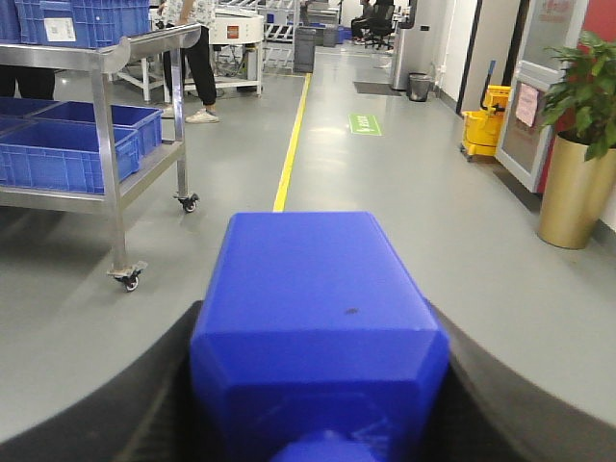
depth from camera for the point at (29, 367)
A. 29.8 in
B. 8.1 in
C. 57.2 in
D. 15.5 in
C.
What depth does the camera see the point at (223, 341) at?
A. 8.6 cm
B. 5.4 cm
A.
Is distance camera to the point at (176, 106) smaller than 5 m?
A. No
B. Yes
B.
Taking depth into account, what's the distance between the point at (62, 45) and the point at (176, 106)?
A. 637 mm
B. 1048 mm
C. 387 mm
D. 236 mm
A.
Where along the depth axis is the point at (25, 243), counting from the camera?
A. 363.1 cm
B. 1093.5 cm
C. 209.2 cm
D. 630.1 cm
C.
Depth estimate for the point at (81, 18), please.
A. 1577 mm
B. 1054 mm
A.
